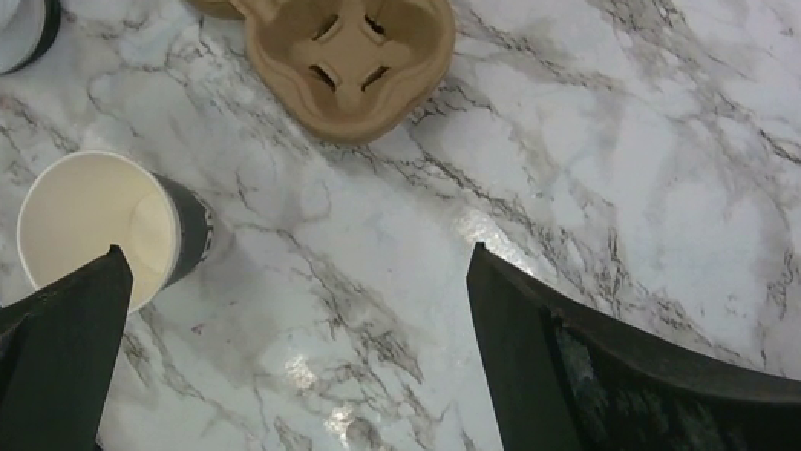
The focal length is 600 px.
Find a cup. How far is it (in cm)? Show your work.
Pixel: (94, 200)
Endpoints: (22, 207), (207, 253)
Apparent span = sqrt((207 - 22)^2 + (253 - 207)^2) = 191 px
Physical span ≈ 10.8 cm
Depth = focal length * physical span / apparent span = 600 * 10.8 / 191 = 33.9 cm
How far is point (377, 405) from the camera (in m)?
0.393
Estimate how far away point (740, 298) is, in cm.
36.5
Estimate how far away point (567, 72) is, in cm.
38.5
